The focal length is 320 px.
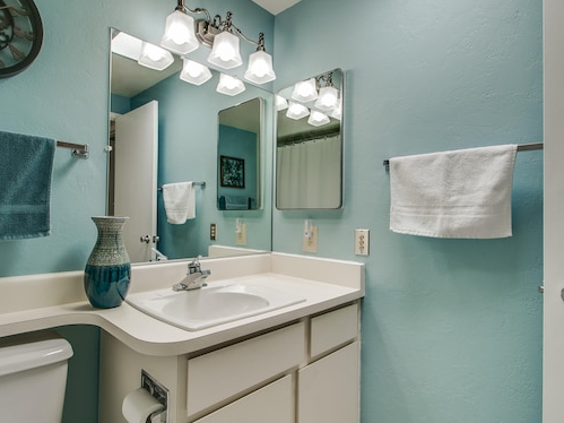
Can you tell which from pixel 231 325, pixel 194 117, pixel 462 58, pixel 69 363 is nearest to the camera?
pixel 231 325

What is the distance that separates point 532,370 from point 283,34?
1.95 m

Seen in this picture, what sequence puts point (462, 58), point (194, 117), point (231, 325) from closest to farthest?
point (231, 325) → point (462, 58) → point (194, 117)

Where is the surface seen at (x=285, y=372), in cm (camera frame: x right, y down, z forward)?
(1, 57, 113)

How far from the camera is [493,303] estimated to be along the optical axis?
1216mm

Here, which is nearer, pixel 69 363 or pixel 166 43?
pixel 69 363

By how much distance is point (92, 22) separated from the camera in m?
1.16

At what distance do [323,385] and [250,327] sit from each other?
0.55 m

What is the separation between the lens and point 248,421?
0.98 meters

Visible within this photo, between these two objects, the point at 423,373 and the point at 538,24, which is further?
the point at 423,373

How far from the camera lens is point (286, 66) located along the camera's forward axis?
187cm

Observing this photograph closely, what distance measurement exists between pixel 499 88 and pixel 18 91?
167 cm

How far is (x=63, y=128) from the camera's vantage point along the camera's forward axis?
1.09m

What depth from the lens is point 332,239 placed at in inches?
64.6

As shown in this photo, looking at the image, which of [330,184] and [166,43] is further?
[330,184]

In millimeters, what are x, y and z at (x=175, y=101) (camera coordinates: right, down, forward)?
(-503, -516, 1443)

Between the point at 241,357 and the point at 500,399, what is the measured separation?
95 centimetres

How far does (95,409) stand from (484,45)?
6.61ft

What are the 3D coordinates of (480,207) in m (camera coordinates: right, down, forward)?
(0.68, -0.01, 1.15)

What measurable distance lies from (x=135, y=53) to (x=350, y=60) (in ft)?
3.32

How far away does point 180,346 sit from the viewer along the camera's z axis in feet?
2.56

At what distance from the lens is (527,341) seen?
1148 mm

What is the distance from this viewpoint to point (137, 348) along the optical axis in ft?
2.61
